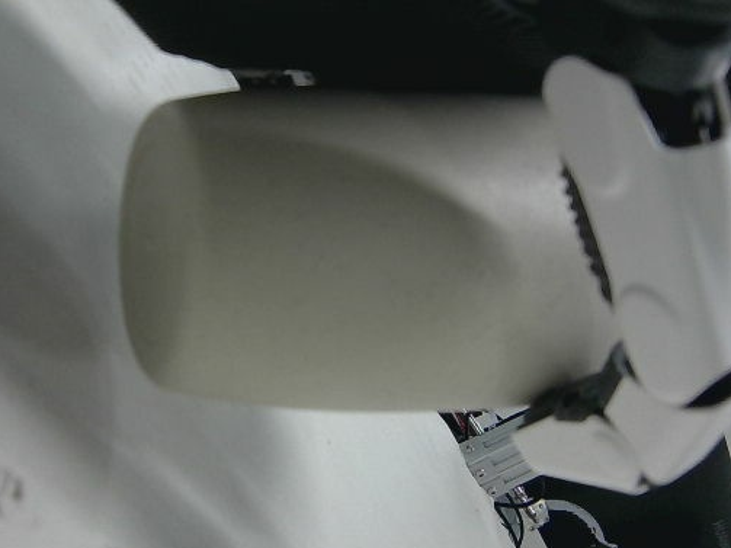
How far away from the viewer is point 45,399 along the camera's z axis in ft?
0.362

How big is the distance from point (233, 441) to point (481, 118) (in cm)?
11.2

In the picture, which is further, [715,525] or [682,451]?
[715,525]

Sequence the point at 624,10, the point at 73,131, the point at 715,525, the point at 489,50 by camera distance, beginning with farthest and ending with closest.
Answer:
1. the point at 715,525
2. the point at 73,131
3. the point at 489,50
4. the point at 624,10

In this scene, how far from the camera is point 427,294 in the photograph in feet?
0.334

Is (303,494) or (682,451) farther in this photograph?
(303,494)

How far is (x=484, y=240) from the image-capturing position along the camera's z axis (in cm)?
10.1

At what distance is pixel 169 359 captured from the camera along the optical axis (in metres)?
0.109

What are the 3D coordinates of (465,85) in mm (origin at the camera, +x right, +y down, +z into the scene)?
(15, -29, 102)

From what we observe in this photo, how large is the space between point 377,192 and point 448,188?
1.1cm

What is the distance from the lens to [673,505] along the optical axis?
3.594 feet

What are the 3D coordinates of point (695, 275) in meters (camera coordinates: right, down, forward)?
(0.039, 0.000, 0.082)

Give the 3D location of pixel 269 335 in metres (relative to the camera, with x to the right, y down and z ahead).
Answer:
(-0.015, 0.009, 0.103)

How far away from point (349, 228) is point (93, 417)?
6.1cm

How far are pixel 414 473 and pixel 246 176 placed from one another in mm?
340

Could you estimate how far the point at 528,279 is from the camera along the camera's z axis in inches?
4.15

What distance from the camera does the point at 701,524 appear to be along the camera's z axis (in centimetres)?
112.5

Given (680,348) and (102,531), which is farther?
(102,531)

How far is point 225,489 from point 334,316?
0.077m

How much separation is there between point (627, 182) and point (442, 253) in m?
0.028

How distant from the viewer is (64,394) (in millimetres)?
116

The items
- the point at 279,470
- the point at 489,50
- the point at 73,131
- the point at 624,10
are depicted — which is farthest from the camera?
the point at 279,470

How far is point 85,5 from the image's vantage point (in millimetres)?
232
